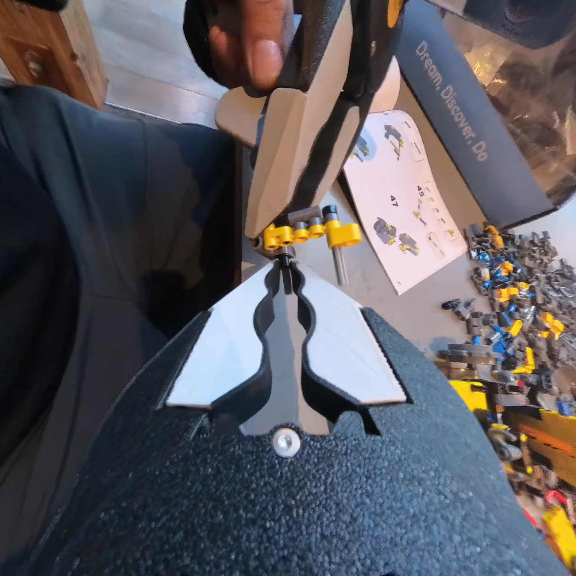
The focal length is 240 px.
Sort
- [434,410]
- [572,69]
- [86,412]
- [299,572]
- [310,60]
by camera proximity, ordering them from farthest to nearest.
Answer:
[572,69] > [86,412] > [310,60] > [434,410] > [299,572]

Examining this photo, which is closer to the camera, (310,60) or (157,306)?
(310,60)

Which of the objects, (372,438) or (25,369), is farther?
(25,369)

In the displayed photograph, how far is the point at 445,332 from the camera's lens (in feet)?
0.750

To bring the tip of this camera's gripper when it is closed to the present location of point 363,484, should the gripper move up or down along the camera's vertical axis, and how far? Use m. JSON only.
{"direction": "down", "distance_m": 0.051}

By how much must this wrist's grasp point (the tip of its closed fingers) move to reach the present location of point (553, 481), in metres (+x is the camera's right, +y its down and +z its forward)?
(0.213, 0.170, 0.041)

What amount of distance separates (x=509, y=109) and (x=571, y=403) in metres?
0.325

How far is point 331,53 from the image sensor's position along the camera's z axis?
0.100 meters

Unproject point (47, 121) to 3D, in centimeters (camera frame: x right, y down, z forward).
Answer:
(-24.4, -17.0, 24.6)

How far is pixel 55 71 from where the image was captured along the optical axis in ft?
2.152

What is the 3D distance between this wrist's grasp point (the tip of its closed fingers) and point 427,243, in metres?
0.175

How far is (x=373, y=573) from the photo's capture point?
0.036 meters

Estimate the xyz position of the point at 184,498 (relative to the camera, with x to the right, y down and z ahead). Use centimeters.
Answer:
(-1.9, 3.8, 4.4)

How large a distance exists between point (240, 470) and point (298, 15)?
20.4cm

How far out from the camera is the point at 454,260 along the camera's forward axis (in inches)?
10.15

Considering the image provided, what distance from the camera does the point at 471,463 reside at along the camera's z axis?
5.2 centimetres

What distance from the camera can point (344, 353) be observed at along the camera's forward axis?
3.06 inches

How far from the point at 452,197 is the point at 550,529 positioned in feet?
1.078

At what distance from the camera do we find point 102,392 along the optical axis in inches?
7.96

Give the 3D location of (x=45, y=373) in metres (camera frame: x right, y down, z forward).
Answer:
(-0.163, 0.057, 0.162)

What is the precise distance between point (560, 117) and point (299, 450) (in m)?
0.379

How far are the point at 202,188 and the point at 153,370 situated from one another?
0.294m

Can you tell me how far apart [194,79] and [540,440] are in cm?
137.3

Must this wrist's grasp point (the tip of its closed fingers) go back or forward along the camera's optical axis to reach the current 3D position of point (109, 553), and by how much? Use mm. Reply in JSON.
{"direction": "back", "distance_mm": 115}

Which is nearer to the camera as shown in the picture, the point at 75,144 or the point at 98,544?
the point at 98,544

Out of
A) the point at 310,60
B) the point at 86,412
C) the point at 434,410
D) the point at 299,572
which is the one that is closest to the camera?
the point at 299,572

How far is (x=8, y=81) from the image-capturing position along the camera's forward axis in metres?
0.740
